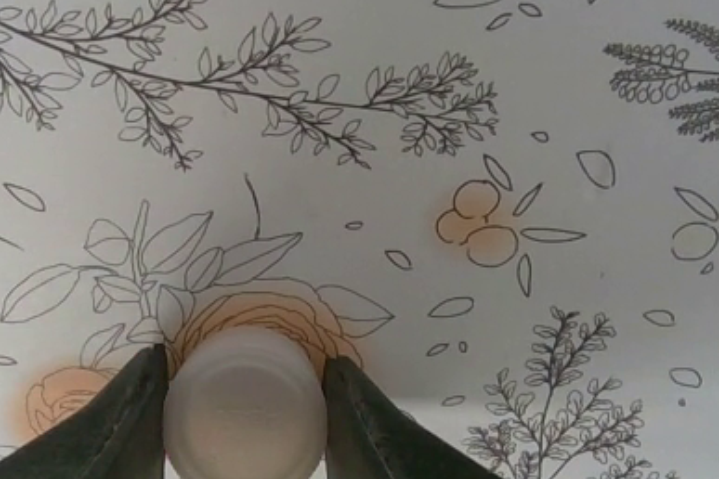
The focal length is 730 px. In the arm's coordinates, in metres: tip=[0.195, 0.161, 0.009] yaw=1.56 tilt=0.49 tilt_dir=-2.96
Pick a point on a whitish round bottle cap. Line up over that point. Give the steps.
Whitish round bottle cap: at (246, 409)
Going straight down, the gripper lands at: (247, 369)
Error right in the picture ≈ 0.002 m
Error up in the picture ≈ 0.002 m
Picture right, in the arm's axes = (cos(yaw), sin(yaw)) = (cos(1.56), sin(1.56)) = (0.011, 1.000)
Picture up, in the arm's axes = (-sin(yaw), cos(yaw)) = (-1.000, 0.011)
Move = error right × picture right + error up × picture up = 0.002 × (0.011, 1.000) + 0.002 × (-1.000, 0.011) = (-0.002, 0.002) m
Goal = tip + move = (0.195, 0.161) + (-0.002, 0.002) = (0.193, 0.163) m
Distance to move = √((-0.002)² + 0.002²) = 0.003 m
Lined up before the move (within 0.02 m)? 0.003 < 0.02, so yes
